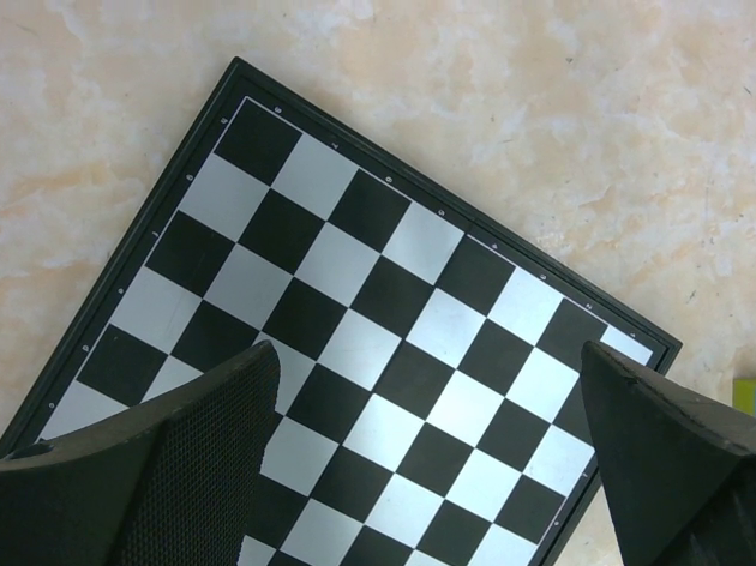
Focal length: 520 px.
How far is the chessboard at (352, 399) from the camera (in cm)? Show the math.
Real size ≈ 31.2 cm
Edge pixels: (114, 255), (569, 531)
Apparent size = √((569 − 114)² + (531 − 255)²) = 532 px
Depth = focal length × real size / apparent size = 520 × 31.2 / 532 = 30.5 cm
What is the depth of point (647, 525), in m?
0.103
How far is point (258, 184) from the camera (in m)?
0.283
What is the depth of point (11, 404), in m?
0.289
